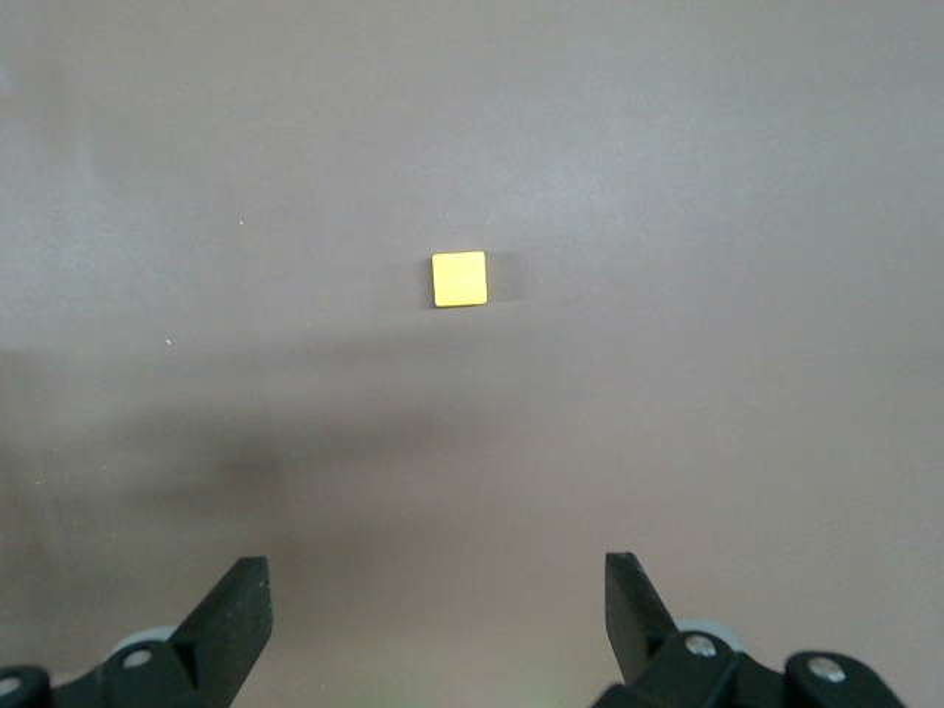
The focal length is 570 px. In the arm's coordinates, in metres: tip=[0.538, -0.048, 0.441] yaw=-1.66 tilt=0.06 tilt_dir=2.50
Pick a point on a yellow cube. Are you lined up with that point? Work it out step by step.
Yellow cube: pixel (460, 283)
Where the gripper would land: (474, 343)
Error right in the picture ≈ -0.011 m
Error up in the picture ≈ 0.063 m
Picture right, in the arm's axes = (cos(yaw), sin(yaw)) = (cos(-1.66), sin(-1.66)) = (-0.089, -0.996)
Picture up, in the arm's axes = (-sin(yaw), cos(yaw)) = (0.996, -0.089)
Move = error right × picture right + error up × picture up = -0.011 × (-0.089, -0.996) + 0.063 × (0.996, -0.089) = (0.064, 0.005) m
Goal = tip + move = (0.538, -0.048) + (0.064, 0.005) = (0.602, -0.043) m
Length of the move = √(0.064² + 0.005²) = 0.064 m
Lined up (within 0.02 m)? 0.064 ≥ 0.02, so no
